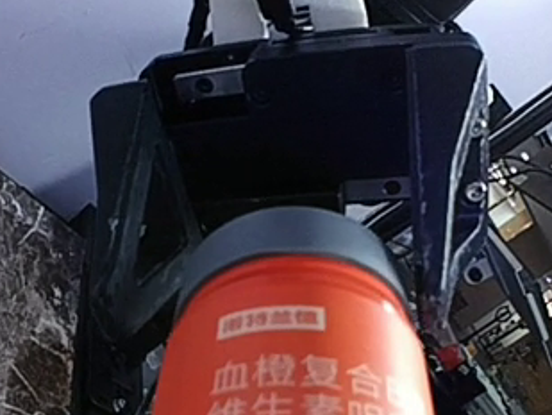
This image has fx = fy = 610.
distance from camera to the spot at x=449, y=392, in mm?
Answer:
Close to 3647 mm.
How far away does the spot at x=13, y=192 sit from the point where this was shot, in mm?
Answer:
It's roughly 622 mm from the lens.
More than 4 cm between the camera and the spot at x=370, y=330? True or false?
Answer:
true
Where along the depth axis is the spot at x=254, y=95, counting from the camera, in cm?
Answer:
19.0 cm.
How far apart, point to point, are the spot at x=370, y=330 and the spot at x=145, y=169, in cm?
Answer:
Around 9.9 cm, point to point.
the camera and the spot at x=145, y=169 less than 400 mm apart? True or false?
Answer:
true
